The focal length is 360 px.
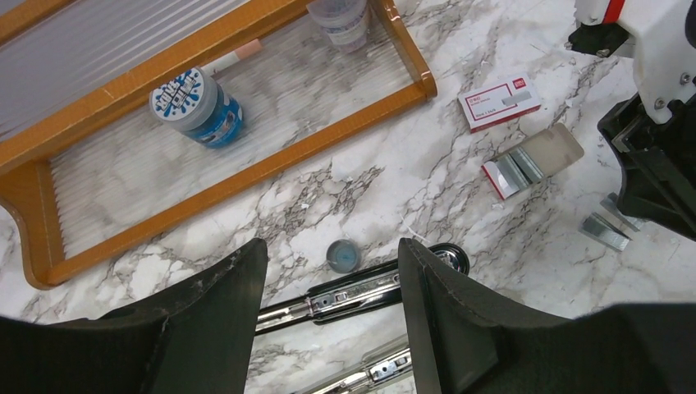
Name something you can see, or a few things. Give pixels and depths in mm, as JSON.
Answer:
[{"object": "stapler", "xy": [361, 290], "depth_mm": 321}, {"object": "small blue cap", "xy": [342, 255], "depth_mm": 341}, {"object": "red-and-white box", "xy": [499, 103], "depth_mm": 343}, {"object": "blue-lidded jar", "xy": [196, 107], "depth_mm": 330}]

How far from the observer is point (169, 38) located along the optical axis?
27.2 cm

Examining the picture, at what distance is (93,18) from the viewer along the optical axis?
304mm

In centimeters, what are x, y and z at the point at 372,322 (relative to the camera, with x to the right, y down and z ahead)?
(2.0, 11.6, 33.7)

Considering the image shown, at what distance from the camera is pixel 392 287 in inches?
12.47

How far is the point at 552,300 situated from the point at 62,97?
446 mm

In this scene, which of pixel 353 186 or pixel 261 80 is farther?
pixel 261 80

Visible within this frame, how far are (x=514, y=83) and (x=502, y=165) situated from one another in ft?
0.276

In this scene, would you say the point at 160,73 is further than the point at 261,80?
No

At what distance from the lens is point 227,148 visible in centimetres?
41.4

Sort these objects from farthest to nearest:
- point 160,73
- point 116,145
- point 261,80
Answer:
point 116,145, point 261,80, point 160,73

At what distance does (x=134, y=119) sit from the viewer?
45.7cm

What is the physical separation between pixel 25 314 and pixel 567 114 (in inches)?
25.60

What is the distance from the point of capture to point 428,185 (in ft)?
1.155

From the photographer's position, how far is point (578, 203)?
0.318m

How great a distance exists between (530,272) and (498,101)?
0.537 ft

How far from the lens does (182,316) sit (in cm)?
7.1

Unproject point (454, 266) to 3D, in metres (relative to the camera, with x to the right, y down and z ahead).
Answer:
(0.093, 0.059, 0.319)
